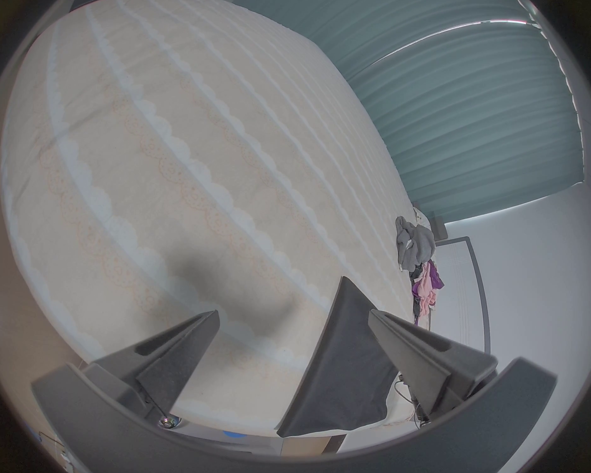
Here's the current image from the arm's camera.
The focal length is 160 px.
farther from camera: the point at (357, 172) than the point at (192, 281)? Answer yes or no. yes
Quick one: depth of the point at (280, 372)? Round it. 13 cm
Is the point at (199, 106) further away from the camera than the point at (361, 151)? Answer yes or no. no
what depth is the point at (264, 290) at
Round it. 15 cm
